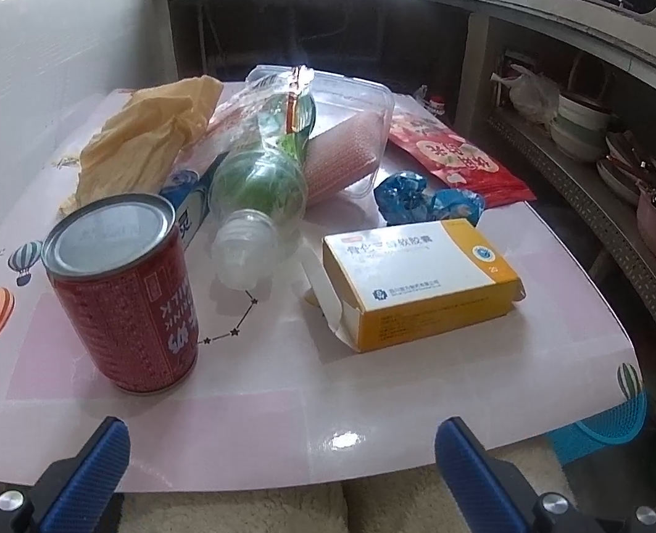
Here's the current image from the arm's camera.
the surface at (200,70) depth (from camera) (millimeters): 1440
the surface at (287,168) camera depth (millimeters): 251
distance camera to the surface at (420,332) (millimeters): 218
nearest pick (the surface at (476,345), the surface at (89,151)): surface at (476,345)
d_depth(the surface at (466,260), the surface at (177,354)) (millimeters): 60
